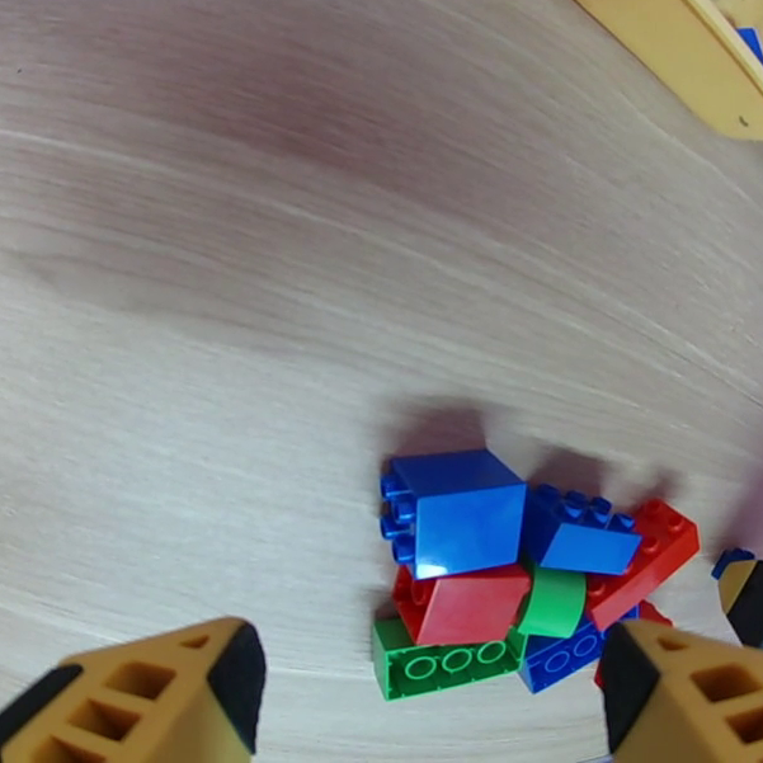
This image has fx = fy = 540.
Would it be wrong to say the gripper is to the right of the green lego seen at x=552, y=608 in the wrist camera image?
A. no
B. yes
B
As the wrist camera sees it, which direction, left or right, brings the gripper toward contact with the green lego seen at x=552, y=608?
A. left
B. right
B
